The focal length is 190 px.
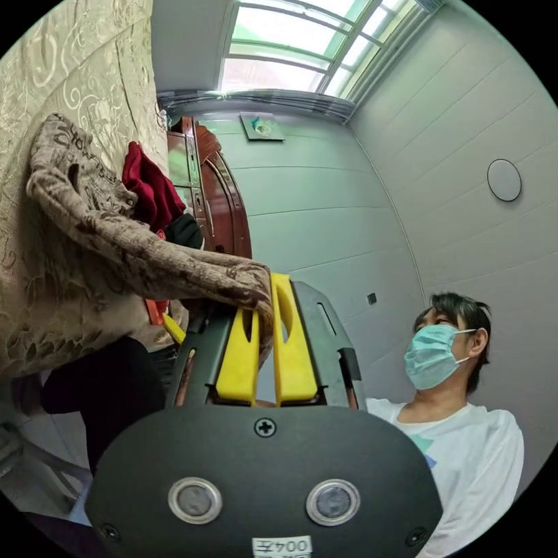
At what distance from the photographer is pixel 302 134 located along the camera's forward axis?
2.35 m

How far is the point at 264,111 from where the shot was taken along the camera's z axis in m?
2.22

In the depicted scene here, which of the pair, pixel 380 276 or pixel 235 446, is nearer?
pixel 235 446

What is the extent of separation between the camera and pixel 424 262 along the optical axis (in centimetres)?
248.3

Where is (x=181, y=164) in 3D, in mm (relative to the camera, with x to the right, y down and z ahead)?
(-845, -1013, 1361)

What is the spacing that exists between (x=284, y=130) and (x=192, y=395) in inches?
121.80

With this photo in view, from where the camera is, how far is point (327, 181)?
2265 mm

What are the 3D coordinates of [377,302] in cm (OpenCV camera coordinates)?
(120.3, 27.8, 215.8)

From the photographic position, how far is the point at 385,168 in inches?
102.03

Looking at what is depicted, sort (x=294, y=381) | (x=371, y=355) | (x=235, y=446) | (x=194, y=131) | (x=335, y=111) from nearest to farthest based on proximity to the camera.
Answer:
(x=235, y=446) → (x=294, y=381) → (x=194, y=131) → (x=371, y=355) → (x=335, y=111)

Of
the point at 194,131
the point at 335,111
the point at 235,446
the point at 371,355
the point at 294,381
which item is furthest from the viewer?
the point at 335,111

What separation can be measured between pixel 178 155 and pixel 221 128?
0.98 meters

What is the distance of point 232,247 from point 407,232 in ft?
8.91

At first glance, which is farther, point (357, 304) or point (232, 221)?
point (357, 304)

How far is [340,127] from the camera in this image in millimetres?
2792

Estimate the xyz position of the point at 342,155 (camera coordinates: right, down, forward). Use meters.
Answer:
(1.017, -1.924, 2.551)

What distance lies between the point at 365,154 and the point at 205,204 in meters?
3.04

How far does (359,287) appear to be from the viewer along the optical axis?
2.09m

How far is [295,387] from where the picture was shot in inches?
2.50

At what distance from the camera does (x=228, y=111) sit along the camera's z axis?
2.01 metres

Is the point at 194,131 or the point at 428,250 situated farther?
the point at 428,250

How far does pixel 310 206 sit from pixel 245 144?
1.12 meters

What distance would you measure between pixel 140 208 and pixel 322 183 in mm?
2189
